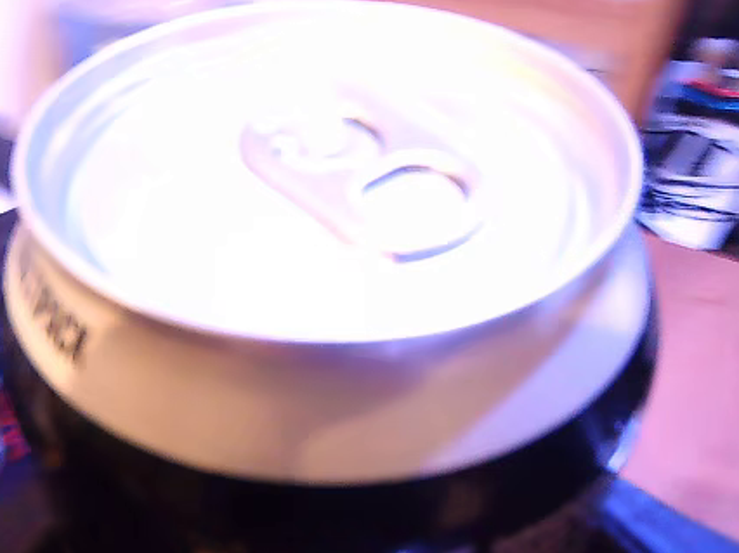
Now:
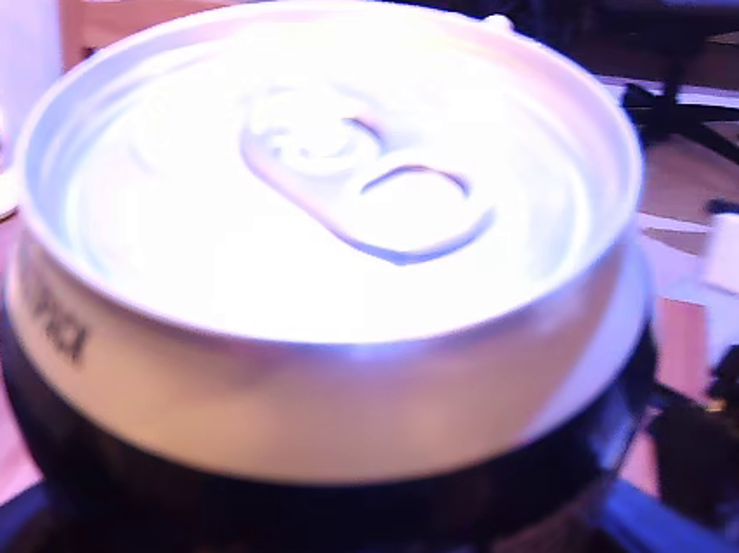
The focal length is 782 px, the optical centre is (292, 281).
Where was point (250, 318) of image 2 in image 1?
moved
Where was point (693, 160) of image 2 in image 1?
out of view
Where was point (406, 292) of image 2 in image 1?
moved
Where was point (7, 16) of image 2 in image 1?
out of view
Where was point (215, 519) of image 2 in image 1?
on the gripper
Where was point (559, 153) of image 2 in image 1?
moved
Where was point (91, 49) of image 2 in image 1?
hidden
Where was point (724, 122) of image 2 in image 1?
out of view
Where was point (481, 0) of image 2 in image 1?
out of view
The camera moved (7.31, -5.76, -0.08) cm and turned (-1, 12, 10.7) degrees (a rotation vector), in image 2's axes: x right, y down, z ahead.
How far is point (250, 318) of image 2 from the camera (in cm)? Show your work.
In image 1: it moved, so can't triangulate
Estimated depth: about 5.7 cm
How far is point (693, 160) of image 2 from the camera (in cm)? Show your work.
In image 1: out of view, so can't triangulate
Estimated depth: about 218.3 cm
